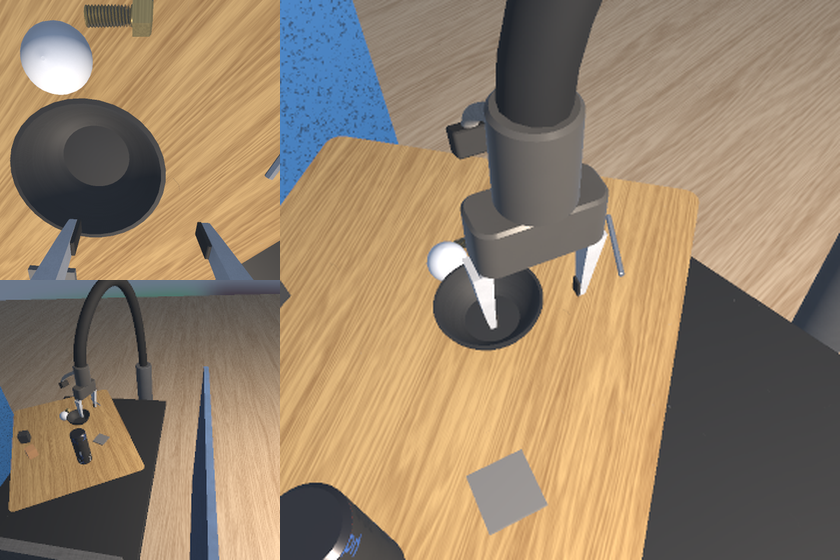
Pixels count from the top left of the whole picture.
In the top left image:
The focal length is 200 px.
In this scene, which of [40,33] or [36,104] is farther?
[36,104]

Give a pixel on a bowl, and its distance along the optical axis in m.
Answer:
[88,167], 0.154 m

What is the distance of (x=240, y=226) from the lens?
0.587 ft

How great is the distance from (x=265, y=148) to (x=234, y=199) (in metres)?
0.048

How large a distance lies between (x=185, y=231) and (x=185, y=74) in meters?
0.136

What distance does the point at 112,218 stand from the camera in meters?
0.147

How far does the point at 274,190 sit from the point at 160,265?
0.125 metres

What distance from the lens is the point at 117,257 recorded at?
193 millimetres

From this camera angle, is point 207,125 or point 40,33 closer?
point 40,33

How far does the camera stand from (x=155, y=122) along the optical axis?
0.479ft

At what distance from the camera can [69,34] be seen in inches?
3.83

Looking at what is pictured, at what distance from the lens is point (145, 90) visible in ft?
0.452

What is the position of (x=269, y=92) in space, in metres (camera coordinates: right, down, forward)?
(0.087, -0.032, 0.140)

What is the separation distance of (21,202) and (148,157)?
0.416 ft

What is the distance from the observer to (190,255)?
19.1 centimetres

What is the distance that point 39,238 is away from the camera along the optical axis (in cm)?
18.4

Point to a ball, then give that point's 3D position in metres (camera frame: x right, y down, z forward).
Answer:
(56, 57), at (-0.041, -0.041, 0.094)

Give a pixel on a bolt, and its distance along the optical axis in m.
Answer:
(122, 16), 0.110 m

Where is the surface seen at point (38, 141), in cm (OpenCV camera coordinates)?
(-7.0, 0.1, 13.0)
